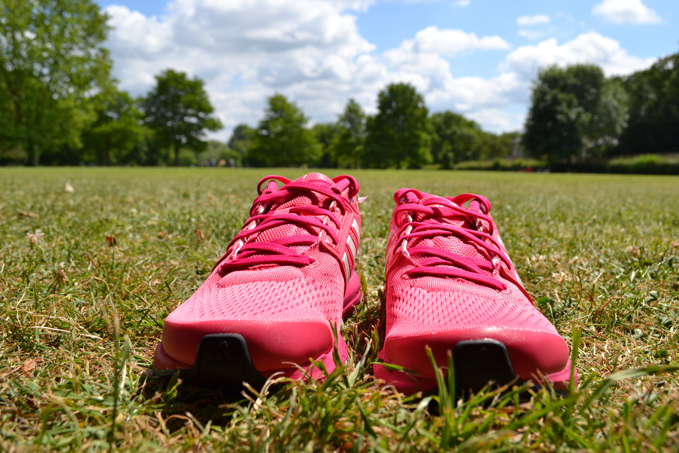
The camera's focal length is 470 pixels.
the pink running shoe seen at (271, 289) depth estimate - 0.264 m
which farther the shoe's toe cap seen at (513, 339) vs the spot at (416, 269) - the spot at (416, 269)
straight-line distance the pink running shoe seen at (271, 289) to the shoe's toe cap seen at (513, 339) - 0.128 m
